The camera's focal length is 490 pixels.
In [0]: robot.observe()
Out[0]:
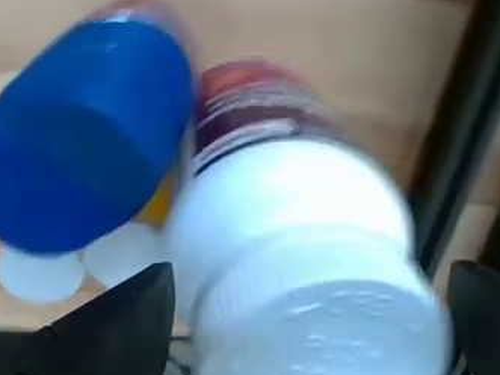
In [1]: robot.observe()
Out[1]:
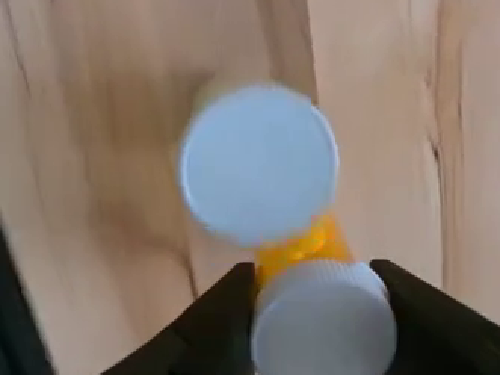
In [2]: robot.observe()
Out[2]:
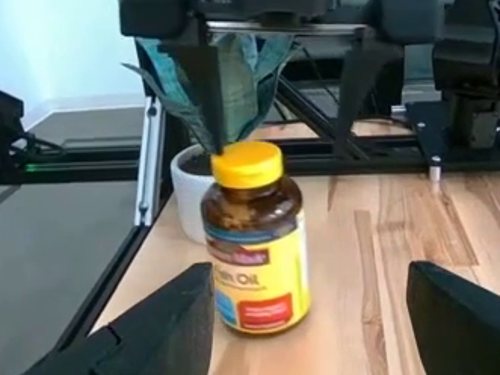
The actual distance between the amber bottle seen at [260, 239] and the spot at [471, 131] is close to 0.34 metres.
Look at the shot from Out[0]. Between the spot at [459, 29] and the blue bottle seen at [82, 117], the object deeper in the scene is the spot at [459, 29].
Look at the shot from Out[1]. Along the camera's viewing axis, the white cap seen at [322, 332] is 0.08 metres out.
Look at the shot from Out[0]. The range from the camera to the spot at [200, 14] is 0.19 metres.
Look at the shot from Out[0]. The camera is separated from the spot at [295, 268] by 0.09 metres.
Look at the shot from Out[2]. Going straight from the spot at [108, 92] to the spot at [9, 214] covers 1.28 metres.
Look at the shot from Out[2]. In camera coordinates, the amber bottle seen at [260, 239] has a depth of 0.32 metres.
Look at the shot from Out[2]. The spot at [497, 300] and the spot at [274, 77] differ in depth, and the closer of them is the spot at [497, 300].
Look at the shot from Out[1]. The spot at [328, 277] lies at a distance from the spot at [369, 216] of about 0.07 metres.
